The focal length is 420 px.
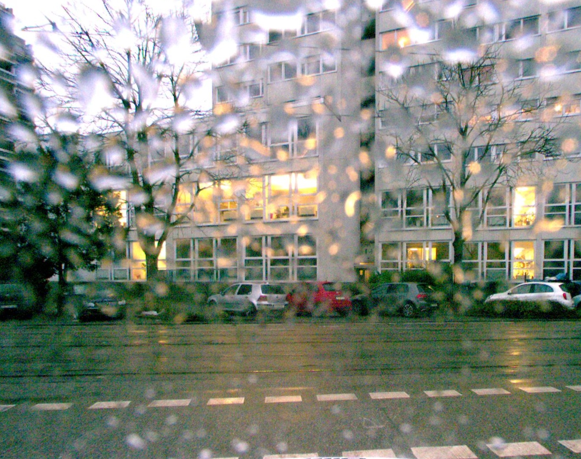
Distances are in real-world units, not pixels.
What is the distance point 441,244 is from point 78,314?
26568 millimetres

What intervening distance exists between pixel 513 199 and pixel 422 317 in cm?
1687

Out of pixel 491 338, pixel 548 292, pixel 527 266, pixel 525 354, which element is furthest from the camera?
pixel 527 266

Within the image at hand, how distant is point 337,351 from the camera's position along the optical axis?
831 cm

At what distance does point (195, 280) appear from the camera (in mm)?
28927

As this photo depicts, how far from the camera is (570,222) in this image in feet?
89.0

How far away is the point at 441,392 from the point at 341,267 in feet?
75.6

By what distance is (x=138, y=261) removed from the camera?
31.1m

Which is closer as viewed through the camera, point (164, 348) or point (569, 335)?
point (164, 348)

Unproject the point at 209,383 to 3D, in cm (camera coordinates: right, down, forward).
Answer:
(-118, 223, 607)

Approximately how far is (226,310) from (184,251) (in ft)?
46.3

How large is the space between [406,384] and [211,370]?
3.17 meters

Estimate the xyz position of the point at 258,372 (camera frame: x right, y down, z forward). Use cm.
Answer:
(-51, 228, 666)

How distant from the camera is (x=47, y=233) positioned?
69.5ft

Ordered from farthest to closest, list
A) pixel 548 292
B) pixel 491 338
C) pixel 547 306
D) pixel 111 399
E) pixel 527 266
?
pixel 527 266 > pixel 548 292 > pixel 547 306 > pixel 491 338 > pixel 111 399

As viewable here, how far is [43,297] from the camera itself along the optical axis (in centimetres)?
2414

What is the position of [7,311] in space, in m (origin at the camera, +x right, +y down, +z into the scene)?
(-10.46, 3.08, 16.41)

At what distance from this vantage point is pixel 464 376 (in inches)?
241

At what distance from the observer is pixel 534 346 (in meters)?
8.63

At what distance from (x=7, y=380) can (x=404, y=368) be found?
6.19 m

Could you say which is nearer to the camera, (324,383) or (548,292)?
(324,383)

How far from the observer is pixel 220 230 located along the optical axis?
28365 mm

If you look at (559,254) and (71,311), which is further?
(559,254)
